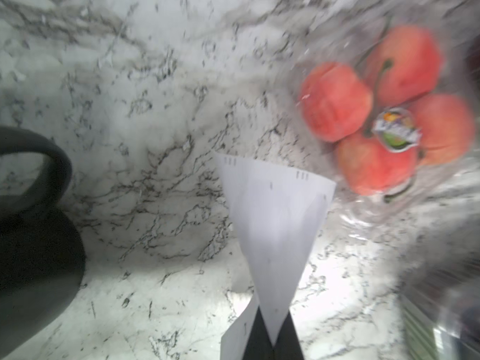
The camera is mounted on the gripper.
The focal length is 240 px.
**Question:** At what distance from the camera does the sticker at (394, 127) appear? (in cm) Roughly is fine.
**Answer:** 12 cm.

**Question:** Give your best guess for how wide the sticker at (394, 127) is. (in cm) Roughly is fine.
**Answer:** 2 cm.

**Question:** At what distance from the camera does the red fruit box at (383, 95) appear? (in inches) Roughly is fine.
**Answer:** 5 in.

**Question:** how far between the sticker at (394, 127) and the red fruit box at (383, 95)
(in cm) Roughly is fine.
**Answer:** 2 cm.

